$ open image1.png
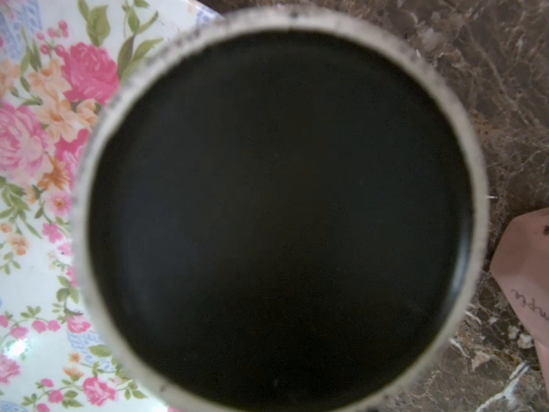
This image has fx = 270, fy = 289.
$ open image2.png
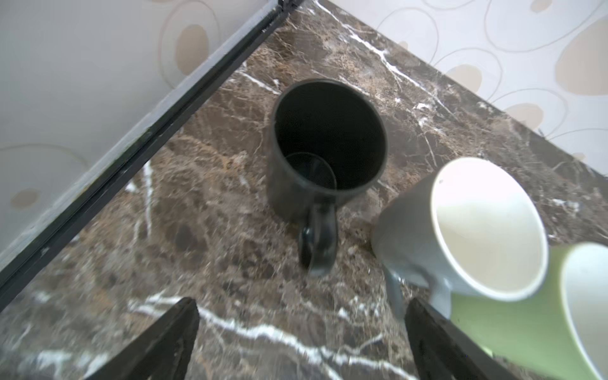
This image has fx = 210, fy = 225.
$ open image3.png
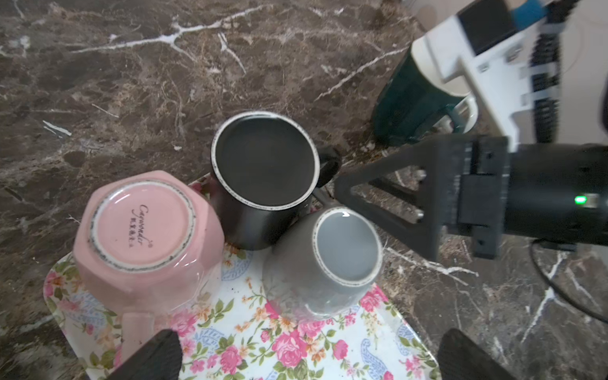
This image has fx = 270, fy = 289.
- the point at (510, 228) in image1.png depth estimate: 14.5 centimetres
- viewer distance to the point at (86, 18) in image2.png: 16.7 centimetres
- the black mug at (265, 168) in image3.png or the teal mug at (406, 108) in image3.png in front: the black mug
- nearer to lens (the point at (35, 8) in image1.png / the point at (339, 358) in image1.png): the point at (339, 358) in image1.png
